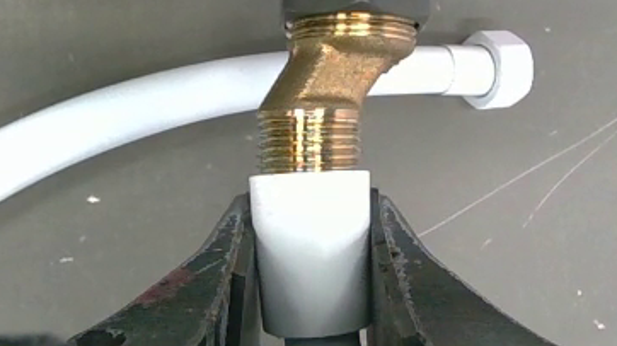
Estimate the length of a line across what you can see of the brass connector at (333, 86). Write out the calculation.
True span ≈ 3.0 cm
Edge pixels: (300, 170), (362, 13)
Apparent span = √((362 − 300)² + (170 − 13)²) = 169 px
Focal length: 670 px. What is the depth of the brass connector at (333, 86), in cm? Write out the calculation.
Distance from the camera = focal length × true span / apparent span = 670 × 3.0 / 169 = 11.9 cm
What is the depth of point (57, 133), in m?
0.148
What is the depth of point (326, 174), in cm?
11.7
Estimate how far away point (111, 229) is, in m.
0.168
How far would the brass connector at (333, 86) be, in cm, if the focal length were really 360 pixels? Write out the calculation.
Distance from the camera = focal length × true span / apparent span = 360 × 3.0 / 169 = 6.4 cm
